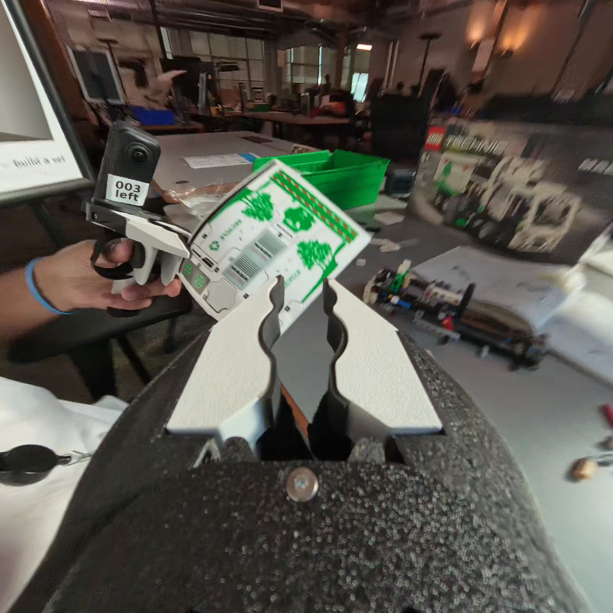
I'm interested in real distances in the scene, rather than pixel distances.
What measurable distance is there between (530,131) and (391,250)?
0.272 meters

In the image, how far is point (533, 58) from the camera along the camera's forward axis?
14.500 feet

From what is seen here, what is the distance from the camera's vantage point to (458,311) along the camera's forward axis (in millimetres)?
294

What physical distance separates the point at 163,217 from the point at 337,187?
0.426 meters

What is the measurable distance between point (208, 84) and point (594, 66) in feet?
19.202

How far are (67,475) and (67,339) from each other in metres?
0.247

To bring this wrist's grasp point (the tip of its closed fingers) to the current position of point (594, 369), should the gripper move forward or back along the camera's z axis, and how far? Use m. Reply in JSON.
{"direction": "forward", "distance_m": 0.129}

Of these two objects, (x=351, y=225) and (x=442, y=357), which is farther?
(x=442, y=357)

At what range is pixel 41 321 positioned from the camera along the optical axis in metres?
0.322

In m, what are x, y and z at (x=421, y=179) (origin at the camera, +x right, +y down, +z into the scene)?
(0.265, -0.293, 0.591)

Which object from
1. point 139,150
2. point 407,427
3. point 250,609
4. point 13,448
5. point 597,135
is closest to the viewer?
point 250,609

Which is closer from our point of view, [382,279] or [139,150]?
[139,150]

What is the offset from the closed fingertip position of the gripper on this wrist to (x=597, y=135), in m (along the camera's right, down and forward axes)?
(0.400, -0.220, 0.200)

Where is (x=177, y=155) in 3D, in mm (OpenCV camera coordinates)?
(-528, -618, 1049)

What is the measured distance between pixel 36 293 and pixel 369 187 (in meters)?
0.671

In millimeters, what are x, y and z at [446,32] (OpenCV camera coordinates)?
(2706, -5291, 4970)

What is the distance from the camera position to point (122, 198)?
29.6cm

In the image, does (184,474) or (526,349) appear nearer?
(184,474)

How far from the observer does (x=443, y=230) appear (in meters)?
0.578

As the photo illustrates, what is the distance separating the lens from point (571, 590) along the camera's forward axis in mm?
41

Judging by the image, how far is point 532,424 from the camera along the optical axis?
0.236m

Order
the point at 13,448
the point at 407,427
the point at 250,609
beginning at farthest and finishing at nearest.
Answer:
the point at 13,448, the point at 407,427, the point at 250,609

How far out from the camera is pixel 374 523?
0.045 metres

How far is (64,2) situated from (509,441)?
23.153 feet

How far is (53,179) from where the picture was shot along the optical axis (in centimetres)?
49.3

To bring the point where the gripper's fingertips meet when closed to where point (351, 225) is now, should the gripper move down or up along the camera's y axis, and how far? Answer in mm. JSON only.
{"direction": "up", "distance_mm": 49}

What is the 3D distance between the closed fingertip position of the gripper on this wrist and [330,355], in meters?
0.161
